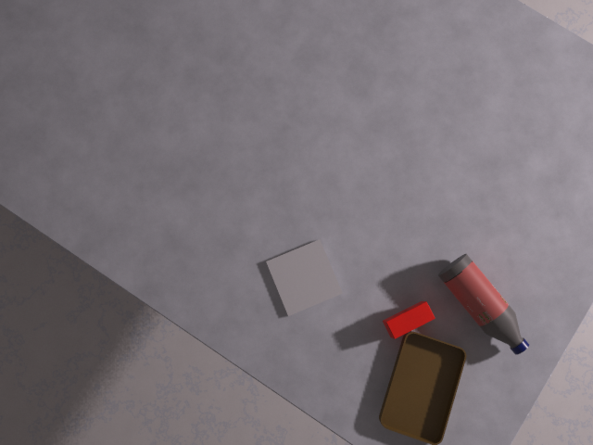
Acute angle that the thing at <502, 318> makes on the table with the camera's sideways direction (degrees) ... 52
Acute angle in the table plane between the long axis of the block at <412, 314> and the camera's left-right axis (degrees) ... 26
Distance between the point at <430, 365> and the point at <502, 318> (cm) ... 15.3
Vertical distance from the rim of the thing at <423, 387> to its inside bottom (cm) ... 2.0
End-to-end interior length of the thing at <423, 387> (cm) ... 16.9
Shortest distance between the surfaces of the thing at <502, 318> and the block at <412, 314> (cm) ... 4.8
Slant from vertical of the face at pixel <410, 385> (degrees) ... 90
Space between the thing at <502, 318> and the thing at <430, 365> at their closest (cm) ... 4.7
